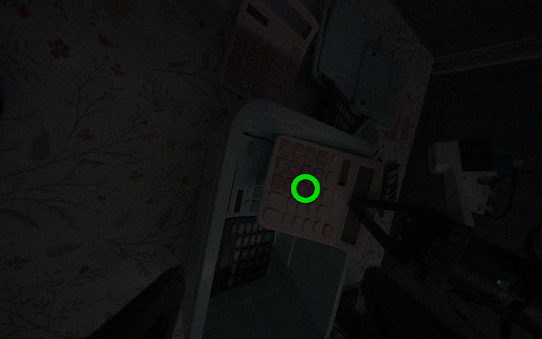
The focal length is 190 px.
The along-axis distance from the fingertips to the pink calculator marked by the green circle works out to 5.6in.
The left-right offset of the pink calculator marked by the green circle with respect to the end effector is 1.8in right.
